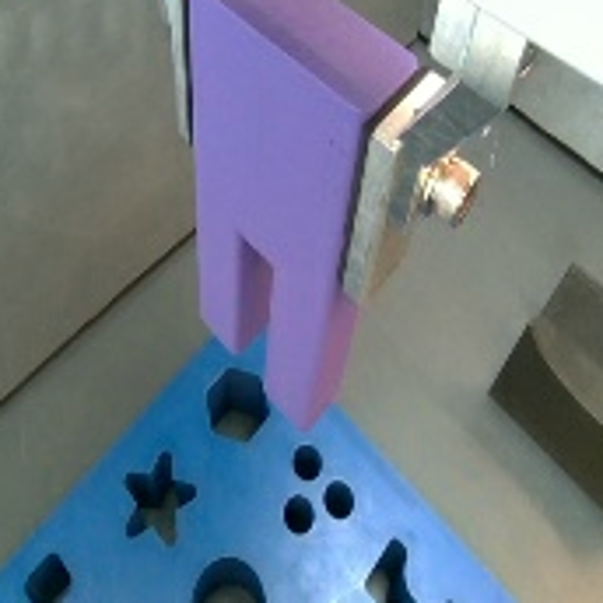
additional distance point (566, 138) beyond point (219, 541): 246 millimetres
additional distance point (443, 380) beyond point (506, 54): 360 millimetres
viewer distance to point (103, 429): 403 millimetres
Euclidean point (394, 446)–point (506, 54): 350 millimetres
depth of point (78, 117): 417 millimetres
